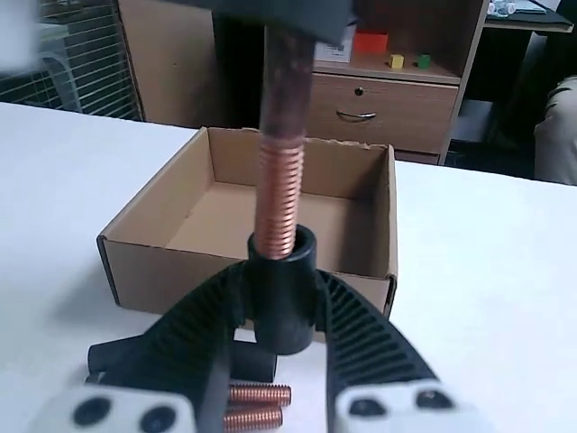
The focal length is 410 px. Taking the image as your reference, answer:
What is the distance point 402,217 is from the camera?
0.309 metres

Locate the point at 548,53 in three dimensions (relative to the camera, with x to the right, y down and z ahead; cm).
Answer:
(83.3, -50.0, 129.1)

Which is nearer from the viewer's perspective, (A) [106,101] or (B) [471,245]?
(B) [471,245]

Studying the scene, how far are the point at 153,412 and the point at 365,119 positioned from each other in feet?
3.280

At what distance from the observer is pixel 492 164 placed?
5.155 feet

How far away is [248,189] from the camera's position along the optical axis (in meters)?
0.328

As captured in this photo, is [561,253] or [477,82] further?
[477,82]

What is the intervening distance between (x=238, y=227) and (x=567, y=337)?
0.683 feet

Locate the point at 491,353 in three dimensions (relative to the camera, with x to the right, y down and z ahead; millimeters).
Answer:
(109, 74, 216)

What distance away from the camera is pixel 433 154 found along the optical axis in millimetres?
1011

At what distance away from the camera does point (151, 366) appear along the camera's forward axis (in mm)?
84

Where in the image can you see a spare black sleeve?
(118, 356)

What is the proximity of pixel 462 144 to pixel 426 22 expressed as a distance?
2.133ft

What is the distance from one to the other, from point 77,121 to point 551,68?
4.648ft

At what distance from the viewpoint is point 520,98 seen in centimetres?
140.8

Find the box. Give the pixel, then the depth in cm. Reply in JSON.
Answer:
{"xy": [181, 262], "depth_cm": 20.2}

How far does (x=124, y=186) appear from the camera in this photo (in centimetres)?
33.3

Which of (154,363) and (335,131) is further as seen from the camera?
(335,131)

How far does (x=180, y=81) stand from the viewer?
3.571ft
